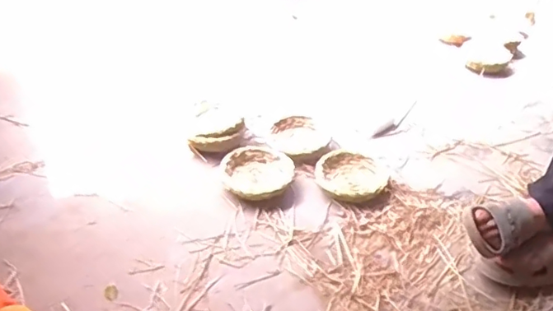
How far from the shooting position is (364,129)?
1.664 metres

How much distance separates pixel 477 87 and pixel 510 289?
0.924 meters

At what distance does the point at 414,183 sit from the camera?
146.6cm

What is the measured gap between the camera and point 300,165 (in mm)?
1481

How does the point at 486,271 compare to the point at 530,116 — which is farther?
the point at 530,116

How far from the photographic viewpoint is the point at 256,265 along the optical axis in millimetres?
1224

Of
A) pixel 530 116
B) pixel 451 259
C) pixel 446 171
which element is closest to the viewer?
pixel 451 259

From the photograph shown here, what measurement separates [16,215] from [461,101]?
1404mm

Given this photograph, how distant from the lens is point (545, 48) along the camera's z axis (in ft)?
6.989

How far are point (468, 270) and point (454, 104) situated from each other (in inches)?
29.30

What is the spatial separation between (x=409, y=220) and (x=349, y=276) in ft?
0.814

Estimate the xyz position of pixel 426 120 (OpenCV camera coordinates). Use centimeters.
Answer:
(47.5, -11.0, 174.0)

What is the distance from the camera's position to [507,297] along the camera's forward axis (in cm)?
116.1

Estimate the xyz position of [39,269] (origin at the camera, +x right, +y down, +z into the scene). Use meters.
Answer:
(-0.567, 0.273, 1.266)

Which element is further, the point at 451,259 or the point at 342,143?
the point at 342,143

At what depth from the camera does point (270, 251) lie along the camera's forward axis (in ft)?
4.137

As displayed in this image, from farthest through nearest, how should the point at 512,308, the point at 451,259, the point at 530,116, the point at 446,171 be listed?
the point at 530,116
the point at 446,171
the point at 451,259
the point at 512,308

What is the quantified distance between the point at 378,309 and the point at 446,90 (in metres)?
1.016

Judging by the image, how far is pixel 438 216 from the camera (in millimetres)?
1353

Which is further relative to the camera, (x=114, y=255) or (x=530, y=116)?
(x=530, y=116)

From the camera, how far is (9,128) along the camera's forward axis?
5.849 feet

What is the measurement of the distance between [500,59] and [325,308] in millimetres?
1343

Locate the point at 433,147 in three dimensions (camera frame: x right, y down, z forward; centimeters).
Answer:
(45.8, -2.2, 160.5)
